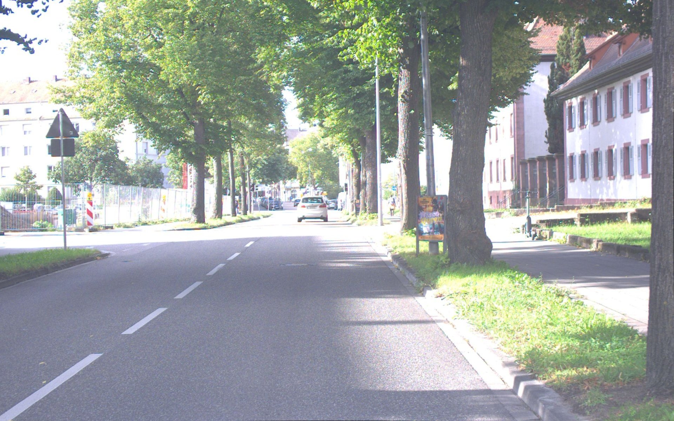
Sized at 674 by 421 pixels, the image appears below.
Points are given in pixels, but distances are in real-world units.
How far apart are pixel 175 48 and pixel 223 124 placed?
7.56 metres

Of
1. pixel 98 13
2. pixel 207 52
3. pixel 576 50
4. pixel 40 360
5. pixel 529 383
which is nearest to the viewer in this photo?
pixel 529 383

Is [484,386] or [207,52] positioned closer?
[484,386]

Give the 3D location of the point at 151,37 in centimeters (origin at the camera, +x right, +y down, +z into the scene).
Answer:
(-808, -737, 5296)

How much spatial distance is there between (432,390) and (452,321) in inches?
182

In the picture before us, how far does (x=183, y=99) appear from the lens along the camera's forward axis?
2228 inches

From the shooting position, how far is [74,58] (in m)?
54.9

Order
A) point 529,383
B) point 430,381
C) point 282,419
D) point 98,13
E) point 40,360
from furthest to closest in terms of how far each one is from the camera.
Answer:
point 98,13 > point 40,360 > point 430,381 > point 529,383 > point 282,419

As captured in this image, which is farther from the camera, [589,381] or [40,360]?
[40,360]

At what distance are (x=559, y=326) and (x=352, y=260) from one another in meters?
13.9

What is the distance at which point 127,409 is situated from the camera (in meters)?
8.37

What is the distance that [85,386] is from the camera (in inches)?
369

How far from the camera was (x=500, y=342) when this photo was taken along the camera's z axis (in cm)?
1108

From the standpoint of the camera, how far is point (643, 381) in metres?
8.07

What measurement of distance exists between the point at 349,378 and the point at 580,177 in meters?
63.2

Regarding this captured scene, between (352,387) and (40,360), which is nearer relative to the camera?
(352,387)

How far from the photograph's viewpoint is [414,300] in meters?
16.3

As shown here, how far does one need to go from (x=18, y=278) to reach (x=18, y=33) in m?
4.26

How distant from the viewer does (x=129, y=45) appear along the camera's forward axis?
179 feet

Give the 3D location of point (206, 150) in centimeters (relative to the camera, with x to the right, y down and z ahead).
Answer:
(-620, -269, 5828)

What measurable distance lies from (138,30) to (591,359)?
4929 cm

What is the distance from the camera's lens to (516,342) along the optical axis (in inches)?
424

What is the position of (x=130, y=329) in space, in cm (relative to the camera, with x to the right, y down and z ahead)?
(-224, 134, 1318)
